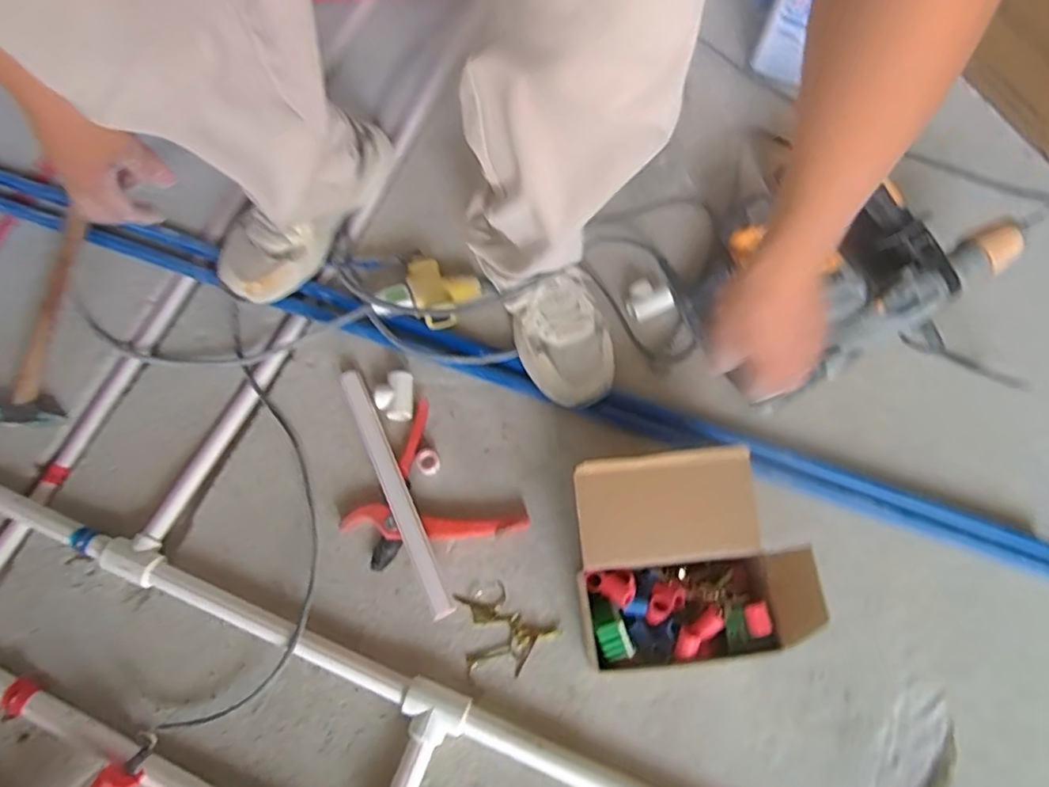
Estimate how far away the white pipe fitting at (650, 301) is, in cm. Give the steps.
Edge pixels: (626, 307), (670, 288)
Physical size ~ 6.1 cm
Apparent size = sqrt((670 - 626)**2 + (307 - 288)**2) = 48 px
Focal length ~ 630 px
Depth = focal length * physical size / apparent size = 630 * 6.1 / 48 = 80.1 cm
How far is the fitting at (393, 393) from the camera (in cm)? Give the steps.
Edge pixels: (395, 370), (395, 421)
Physical size ~ 6.3 cm
Apparent size = 421 - 370 = 51 px
Depth = focal length * physical size / apparent size = 630 * 6.3 / 51 = 77.8 cm
